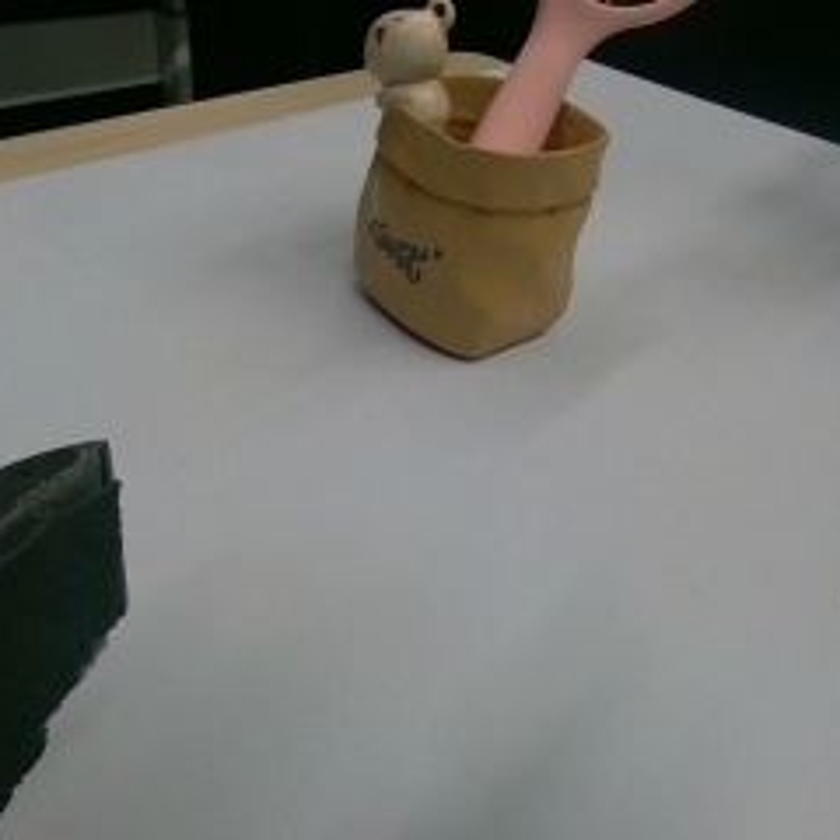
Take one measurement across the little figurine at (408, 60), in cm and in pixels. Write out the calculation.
Actual size ≈ 2.5 cm
Endpoints: (364, 57), (441, 63)
Size in pixels = √((441 − 364)² + (63 − 57)²) = 77 px
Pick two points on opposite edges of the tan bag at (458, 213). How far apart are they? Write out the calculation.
Actual size ≈ 7.6 cm
Endpoints: (365, 190), (576, 242)
Size in pixels = √((576 − 365)² + (242 − 190)²) = 217 px
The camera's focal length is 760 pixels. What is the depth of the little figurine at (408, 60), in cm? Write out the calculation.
Distance = focal length × actual size / size in pixels = 760 × 2.5 / 77 = 24.7 cm
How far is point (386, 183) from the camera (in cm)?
26.1
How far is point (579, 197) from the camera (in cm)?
25.1
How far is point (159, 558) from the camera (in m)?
0.196
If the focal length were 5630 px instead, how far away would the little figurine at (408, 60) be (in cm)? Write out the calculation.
Distance = focal length × actual size / size in pixels = 5630 × 2.5 / 77 = 182.8 cm
